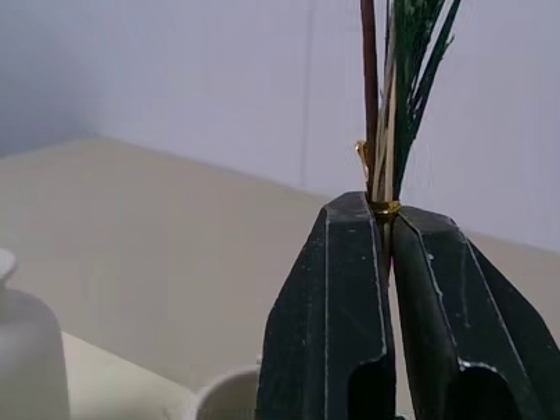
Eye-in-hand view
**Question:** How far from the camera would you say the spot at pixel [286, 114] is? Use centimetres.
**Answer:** 77.0

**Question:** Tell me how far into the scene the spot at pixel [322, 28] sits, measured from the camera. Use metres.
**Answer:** 0.704

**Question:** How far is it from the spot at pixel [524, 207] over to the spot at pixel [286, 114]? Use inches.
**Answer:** 13.5

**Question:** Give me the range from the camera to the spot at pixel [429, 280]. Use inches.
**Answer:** 2.8

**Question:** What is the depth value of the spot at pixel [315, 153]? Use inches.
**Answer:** 29.9

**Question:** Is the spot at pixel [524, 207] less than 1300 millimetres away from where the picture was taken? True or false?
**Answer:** True.

